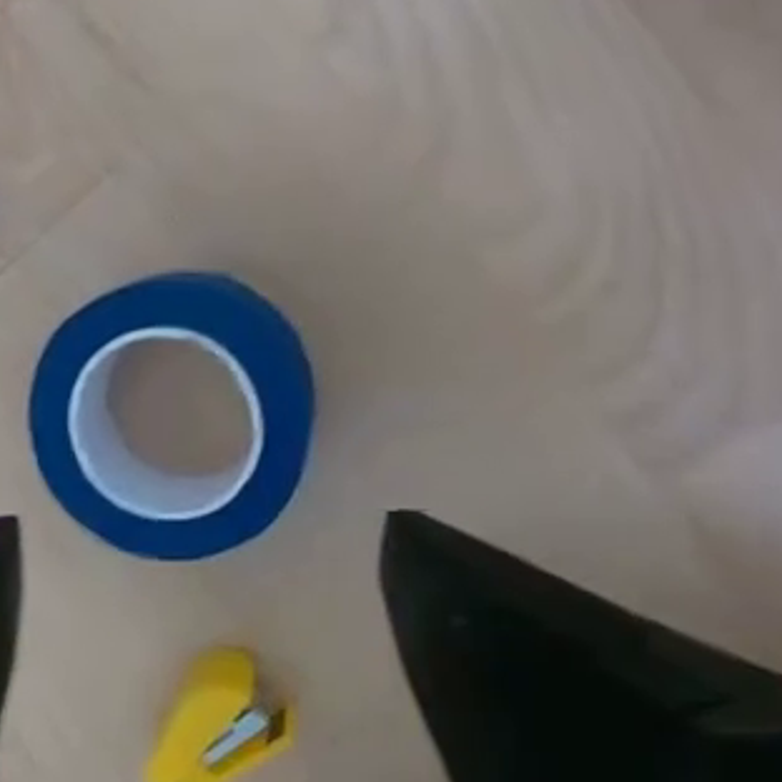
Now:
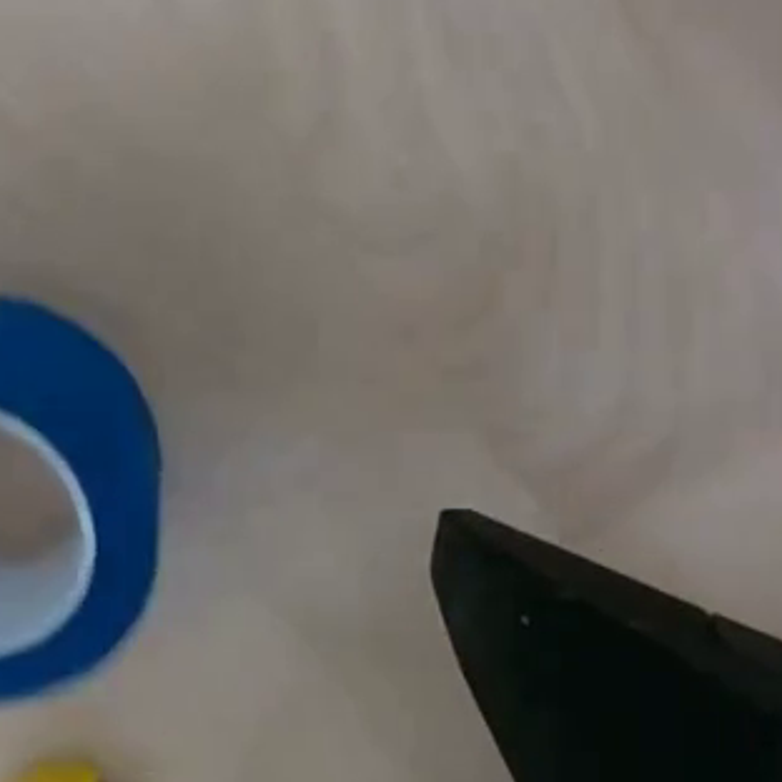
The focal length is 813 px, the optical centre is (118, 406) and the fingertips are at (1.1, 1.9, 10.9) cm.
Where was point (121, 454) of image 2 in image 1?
[287, 383]
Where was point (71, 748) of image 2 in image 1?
[236, 643]
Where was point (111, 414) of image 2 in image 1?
[281, 356]
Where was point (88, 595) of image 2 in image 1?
[256, 479]
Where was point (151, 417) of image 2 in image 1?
[309, 365]
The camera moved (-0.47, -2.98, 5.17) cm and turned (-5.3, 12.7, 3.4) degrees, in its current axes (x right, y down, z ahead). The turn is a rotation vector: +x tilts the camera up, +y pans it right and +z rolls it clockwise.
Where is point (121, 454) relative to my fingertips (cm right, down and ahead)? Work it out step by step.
Match in image 1: (287, 383)
Lens distortion: small
Without the rotation = (287, 383) rotated by (5.3, -12.7, -3.4) degrees = (101, 304)
Disparity in y = 304 − 454 = -150 px
Pixels from centre = 304 − 406 = -102 px
Depth = (focal length × move down − pixels from centre × move ahead) ÷ disparity = (813 × (-2.98) − (-102) × 5.17) ÷ (-150) = (-2422.74 − (-527.34)) ÷ (-150) = -1895.4 ÷ (-150) = 12.6 cm
Right of the camera = (x − centre x) × depth ÷ focal length = (121 − 118) × 12.6 ÷ 813 = 0.0 cm
Down from the camera = (y − centre y) × depth ÷ focal length = (454 − 406) × 12.6 ÷ 813 = 0.7 cm
Offset = (right, down, depth) − fingertips = (0.0, 0.7, 12.6) − (1.1, 1.9, 10.9) = (-1.1, -1.2, 1.7) cm
Between the fingers? no
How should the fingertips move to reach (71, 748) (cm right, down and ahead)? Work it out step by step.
Match in image 1: (236, 643)
Lens distortion: small
Without the rotation = (236, 643) rotated by (5.3, -12.7, -3.4) degrees = (65, 560)
Disparity in y = 560 − 748 = -188 px
Pixels from centre = 560 − 406 = 154 px
Depth = (focal length × move down − pixels from centre × move ahead) ÷ disparity = (813 × (-2.98) − 154 × 5.17) ÷ (-188) = (-2422.74 − 796.18) ÷ (-188) = -3218.92 ÷ (-188) = 17.1 cm
Right of the camera = (x − centre x) × depth ÷ focal length = (71 − 118) × 17.1 ÷ 813 = -1.0 cm
Down from the camera = (y − centre y) × depth ÷ focal length = (748 − 406) × 17.1 ÷ 813 = 7.2 cm
Offset = (right, down, depth) − fingertips = (-1.0, 7.2, 17.1) − (1.1, 1.9, 10.9) = (-2.1, 5.3, 6.2) cm
Between the fingers? no
